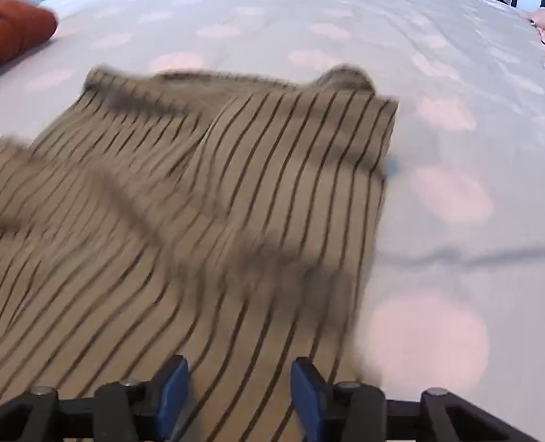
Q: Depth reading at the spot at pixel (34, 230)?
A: 22.3 centimeters
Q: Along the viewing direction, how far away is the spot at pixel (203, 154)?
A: 25.8 centimeters
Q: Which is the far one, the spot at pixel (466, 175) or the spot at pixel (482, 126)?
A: the spot at pixel (482, 126)
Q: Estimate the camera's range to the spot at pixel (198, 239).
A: 20.5 centimeters
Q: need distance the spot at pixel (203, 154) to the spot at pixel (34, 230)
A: 12.1 centimeters
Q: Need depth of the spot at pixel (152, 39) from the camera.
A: 55.7 centimeters
